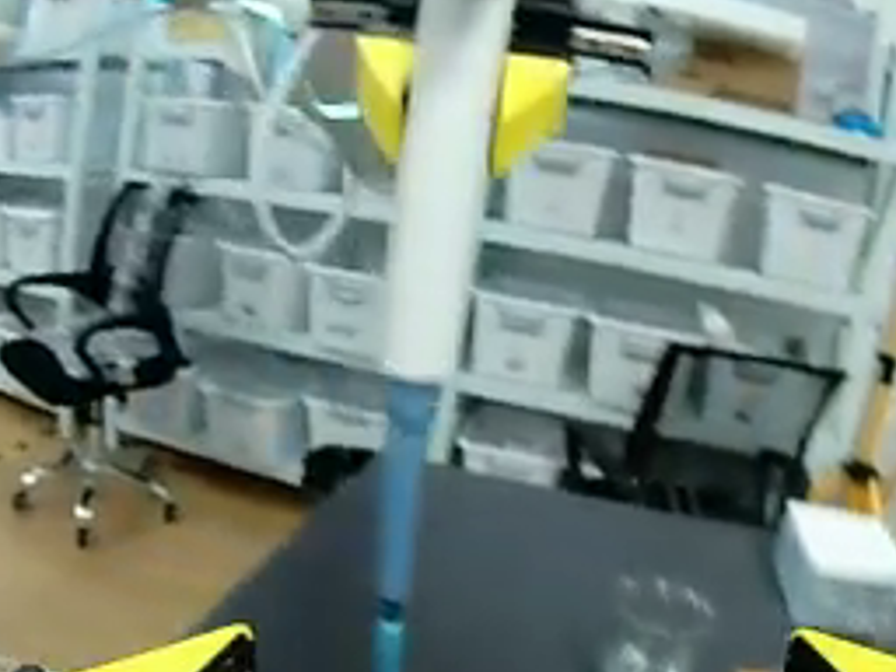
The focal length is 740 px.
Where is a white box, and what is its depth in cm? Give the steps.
Pixel: (687, 201)
Edges: (630, 198), (729, 218)
Size in pixels = sqrt((729 - 630)^2 + (218 - 198)^2) = 101 px
Actual size ≈ 26.1 cm
Distance from the camera = focal length * actual size / size in pixels = 740 * 26.1 / 101 = 191.2 cm
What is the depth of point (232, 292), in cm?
209.6
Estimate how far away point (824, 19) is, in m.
2.083
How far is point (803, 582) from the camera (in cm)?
59.6
